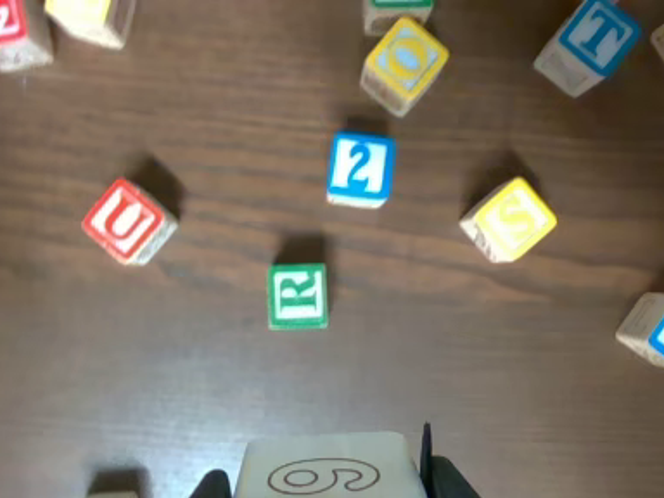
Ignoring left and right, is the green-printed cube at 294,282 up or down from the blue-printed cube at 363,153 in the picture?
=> down
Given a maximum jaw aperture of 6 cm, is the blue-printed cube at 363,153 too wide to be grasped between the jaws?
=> no
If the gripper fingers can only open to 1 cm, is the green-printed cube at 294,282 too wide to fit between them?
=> yes
